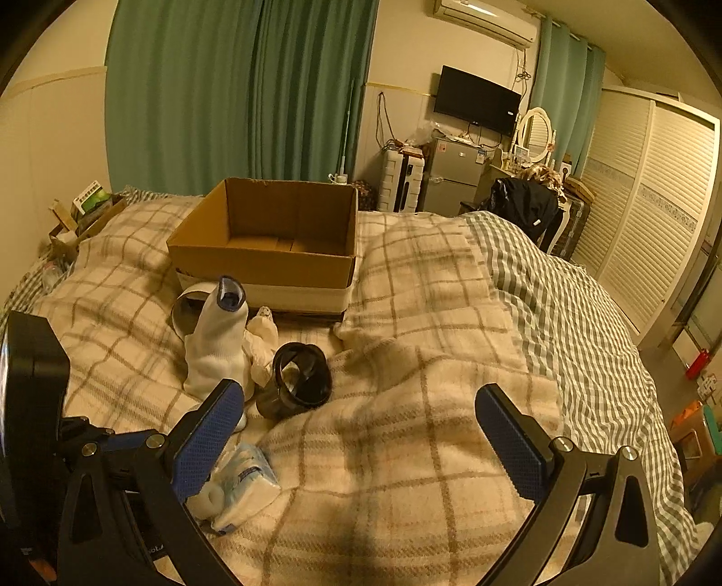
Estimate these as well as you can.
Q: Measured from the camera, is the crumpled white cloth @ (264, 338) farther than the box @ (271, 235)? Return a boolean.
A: false
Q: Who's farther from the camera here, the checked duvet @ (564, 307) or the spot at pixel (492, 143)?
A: the spot at pixel (492, 143)
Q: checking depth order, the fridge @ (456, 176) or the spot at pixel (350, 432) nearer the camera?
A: the spot at pixel (350, 432)
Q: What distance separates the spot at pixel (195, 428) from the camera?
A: 67 mm
